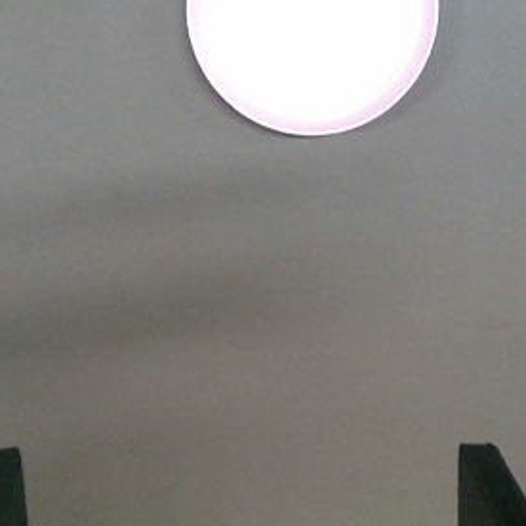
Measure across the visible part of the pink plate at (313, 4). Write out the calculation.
Physical size ≈ 19.6 cm
Edge pixels: (185, 7), (437, 7)
Size in pixels = 437 - 185 = 252 px
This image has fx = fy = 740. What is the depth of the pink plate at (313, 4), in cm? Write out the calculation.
Distance from the camera = focal length * physical size / size in pixels = 740 * 19.6 / 252 = 57.6 cm
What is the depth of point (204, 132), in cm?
61.6
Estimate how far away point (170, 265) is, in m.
0.637
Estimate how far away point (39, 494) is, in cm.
67.9
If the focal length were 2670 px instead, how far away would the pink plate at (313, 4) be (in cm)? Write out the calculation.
Distance from the camera = focal length * physical size / size in pixels = 2670 * 19.6 / 252 = 207.7 cm
